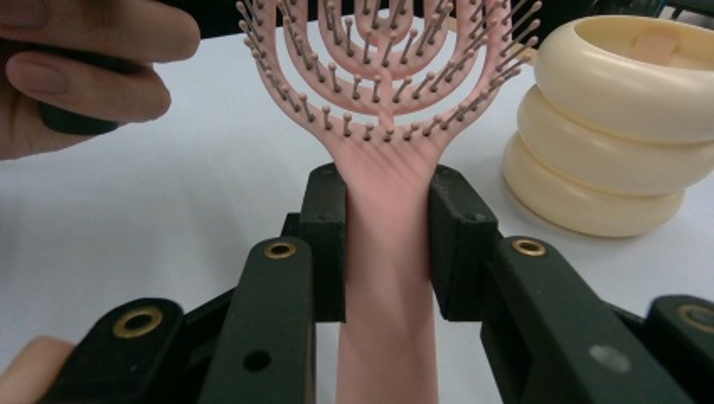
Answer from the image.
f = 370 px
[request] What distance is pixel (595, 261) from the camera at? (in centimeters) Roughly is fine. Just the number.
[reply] 20
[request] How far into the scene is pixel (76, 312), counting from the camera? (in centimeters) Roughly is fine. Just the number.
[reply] 18
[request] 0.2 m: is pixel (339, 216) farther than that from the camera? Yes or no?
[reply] no
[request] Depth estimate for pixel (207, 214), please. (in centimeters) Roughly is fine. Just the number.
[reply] 23
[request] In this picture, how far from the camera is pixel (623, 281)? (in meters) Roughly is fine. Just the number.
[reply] 0.19
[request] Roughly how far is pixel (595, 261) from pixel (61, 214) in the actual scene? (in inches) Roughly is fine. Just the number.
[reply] 13
